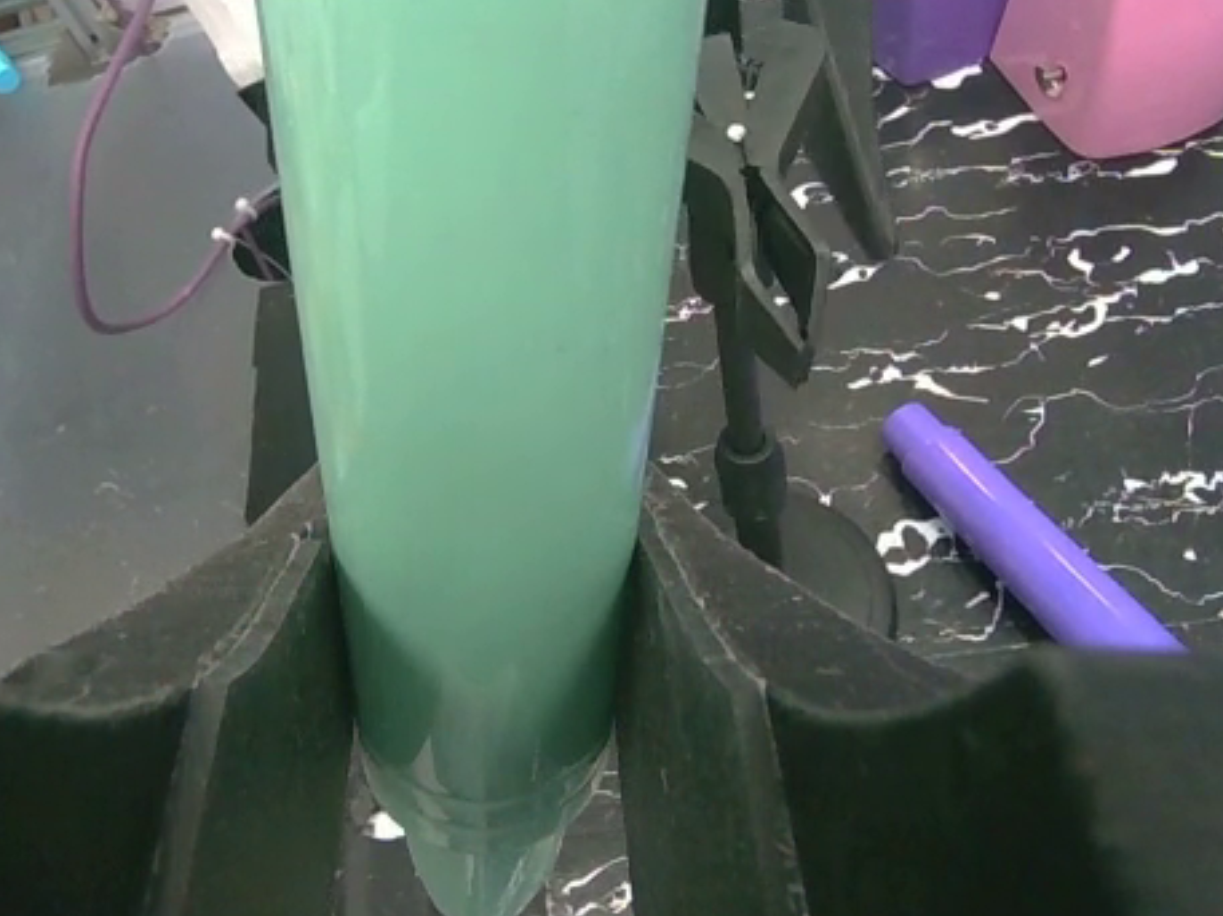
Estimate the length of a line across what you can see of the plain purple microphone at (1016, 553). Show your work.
Physical size: about 3.1 cm
Endpoints: (996, 575), (1048, 520)
Size in pixels = sqrt((1048 - 996)^2 + (575 - 520)^2) = 76 px
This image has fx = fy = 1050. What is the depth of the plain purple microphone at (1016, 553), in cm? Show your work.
Depth = focal length * physical size / size in pixels = 1050 * 3.1 / 76 = 42.8 cm
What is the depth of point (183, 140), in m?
0.799
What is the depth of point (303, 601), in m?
0.094
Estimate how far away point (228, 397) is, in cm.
63.3
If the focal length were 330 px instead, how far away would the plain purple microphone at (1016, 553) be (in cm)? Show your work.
Depth = focal length * physical size / size in pixels = 330 * 3.1 / 76 = 13.5 cm
